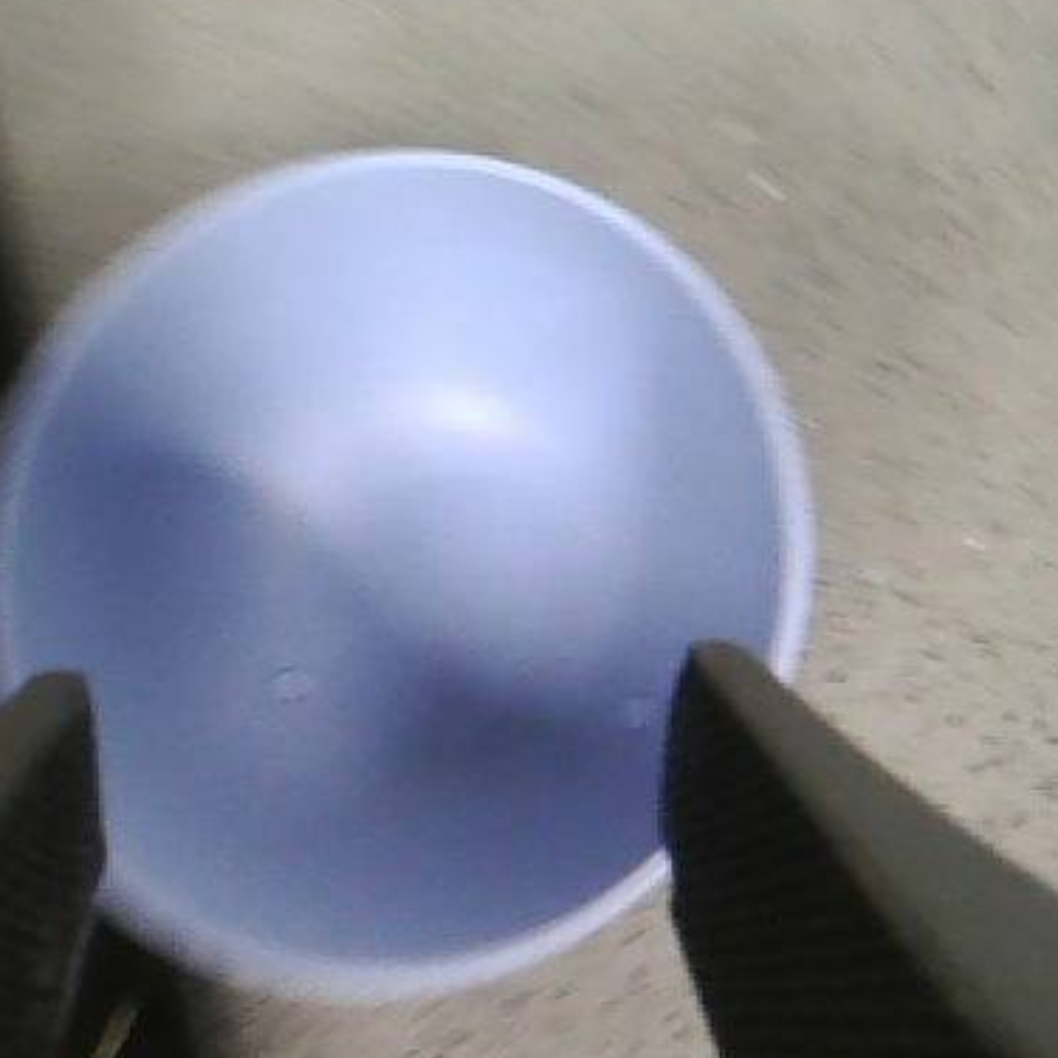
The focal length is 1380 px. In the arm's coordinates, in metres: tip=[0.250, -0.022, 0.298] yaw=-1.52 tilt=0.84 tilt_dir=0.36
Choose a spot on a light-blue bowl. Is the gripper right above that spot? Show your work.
Light-blue bowl: pixel (385, 481)
Where the gripper would land: (632, 874)
Error right in the image ≈ -0.055 m
Error up in the image ≈ 0.090 m
Image right, in the arm's axes = (cos(yaw), sin(yaw)) = (cos(-1.52), sin(-1.52)) = (0.051, -0.999)
Image up, in the arm's axes = (-sin(yaw), cos(yaw)) = (0.999, 0.051)
Move = error right × image right + error up × image up = -0.055 × (0.051, -0.999) + 0.090 × (0.999, 0.051) = (0.087, 0.060) m
Goal = tip + move = (0.250, -0.022) + (0.087, 0.060) = (0.337, 0.038) m
Length of the move = √(0.087² + 0.060²) = 0.106 m
Lined up (within 0.02 m)? 0.106 ≥ 0.02, so no
